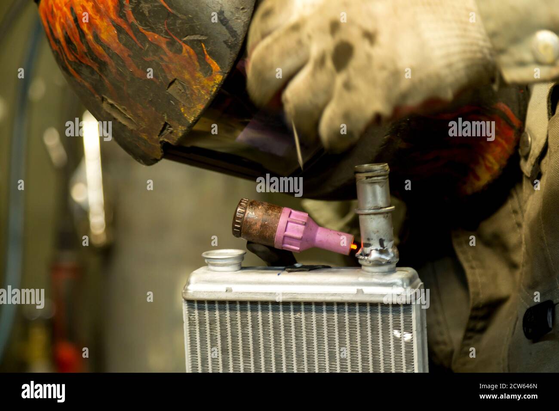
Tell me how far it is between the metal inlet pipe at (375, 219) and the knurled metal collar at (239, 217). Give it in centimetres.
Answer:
8.0 cm
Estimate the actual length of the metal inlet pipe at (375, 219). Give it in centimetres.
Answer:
6.3 cm
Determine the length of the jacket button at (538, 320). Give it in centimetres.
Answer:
2.7 cm
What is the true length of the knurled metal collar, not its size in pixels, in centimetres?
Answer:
2.3 cm
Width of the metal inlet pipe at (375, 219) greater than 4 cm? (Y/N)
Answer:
N
